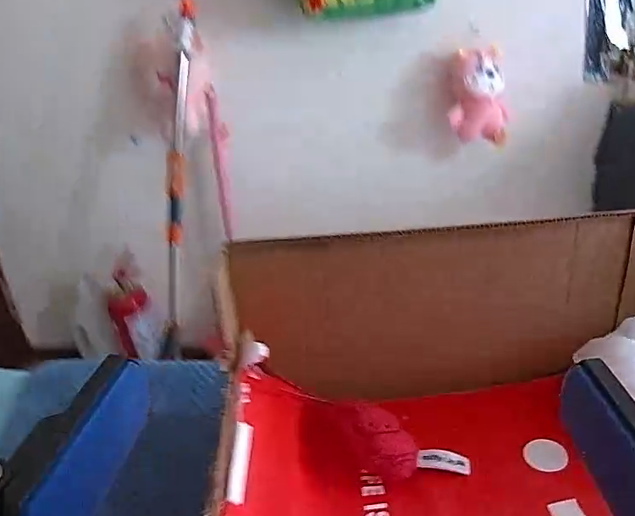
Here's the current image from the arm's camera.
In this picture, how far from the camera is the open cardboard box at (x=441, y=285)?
33.1cm
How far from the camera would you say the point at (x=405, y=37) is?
116.5cm
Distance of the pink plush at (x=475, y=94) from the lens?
115.3cm
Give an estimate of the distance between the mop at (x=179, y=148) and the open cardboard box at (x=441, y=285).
91.4cm
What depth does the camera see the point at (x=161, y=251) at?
139.2cm
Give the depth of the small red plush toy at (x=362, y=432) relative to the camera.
31.2cm
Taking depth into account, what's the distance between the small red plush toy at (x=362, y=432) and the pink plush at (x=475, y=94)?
103.4cm
